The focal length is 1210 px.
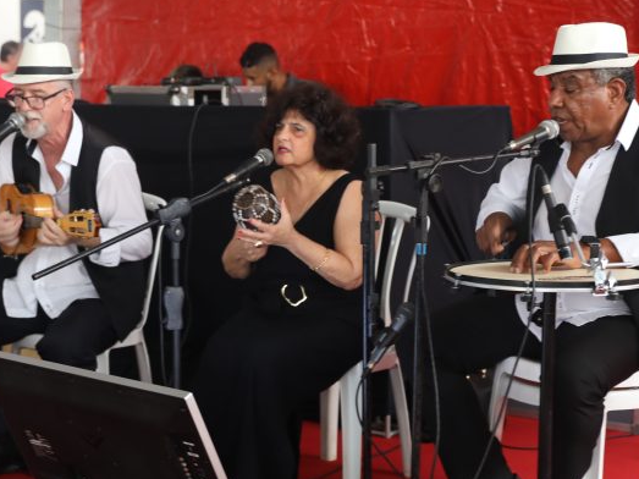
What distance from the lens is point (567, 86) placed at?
3400mm

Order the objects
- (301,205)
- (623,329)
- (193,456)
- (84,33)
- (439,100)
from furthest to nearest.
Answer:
(84,33)
(439,100)
(301,205)
(623,329)
(193,456)

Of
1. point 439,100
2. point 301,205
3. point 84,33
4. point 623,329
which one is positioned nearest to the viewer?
point 623,329

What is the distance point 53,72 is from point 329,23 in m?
2.36

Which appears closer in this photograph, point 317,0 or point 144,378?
point 144,378

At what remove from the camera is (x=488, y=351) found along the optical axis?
352 centimetres

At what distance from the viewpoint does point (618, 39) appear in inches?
133

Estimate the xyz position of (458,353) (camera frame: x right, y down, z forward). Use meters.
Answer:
(0.40, 0.33, 3.50)

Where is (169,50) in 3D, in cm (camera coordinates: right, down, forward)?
(-86, -108, 693)

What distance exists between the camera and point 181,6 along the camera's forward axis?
22.5ft

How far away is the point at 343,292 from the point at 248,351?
0.41 metres

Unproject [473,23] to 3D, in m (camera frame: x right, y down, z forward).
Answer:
(0.71, -1.00, 5.69)

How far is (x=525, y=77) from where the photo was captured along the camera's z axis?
18.1 ft

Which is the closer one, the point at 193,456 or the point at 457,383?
the point at 193,456

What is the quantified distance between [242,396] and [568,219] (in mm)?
1318

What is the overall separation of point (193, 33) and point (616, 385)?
411 centimetres

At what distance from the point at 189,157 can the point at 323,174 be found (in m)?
0.98

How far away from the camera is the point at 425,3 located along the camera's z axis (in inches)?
231

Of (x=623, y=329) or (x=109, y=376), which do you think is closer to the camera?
(x=109, y=376)

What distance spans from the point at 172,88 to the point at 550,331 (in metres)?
2.99

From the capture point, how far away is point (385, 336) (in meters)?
2.95

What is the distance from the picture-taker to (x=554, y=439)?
10.7ft

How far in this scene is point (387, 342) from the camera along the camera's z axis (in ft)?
9.53
